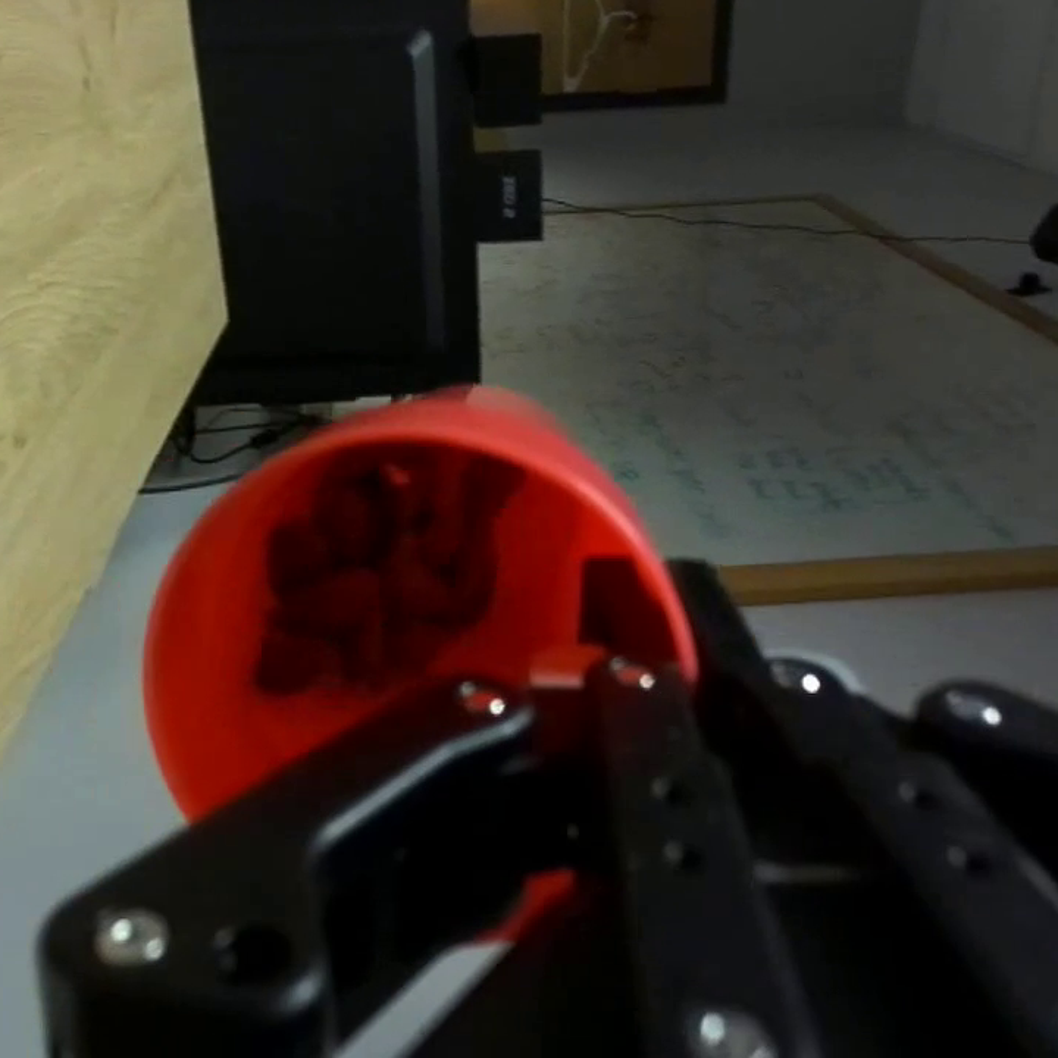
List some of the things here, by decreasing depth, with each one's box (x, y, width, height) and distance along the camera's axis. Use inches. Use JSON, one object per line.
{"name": "black monitor", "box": [191, 0, 288, 404], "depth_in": 41.3}
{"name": "small brown piece", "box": [450, 535, 48, 91], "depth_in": 8.0}
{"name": "small brown piece", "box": [341, 617, 47, 69], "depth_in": 7.7}
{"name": "small brown piece", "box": [270, 569, 112, 69], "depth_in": 7.6}
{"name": "small brown piece", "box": [254, 627, 85, 68], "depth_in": 7.5}

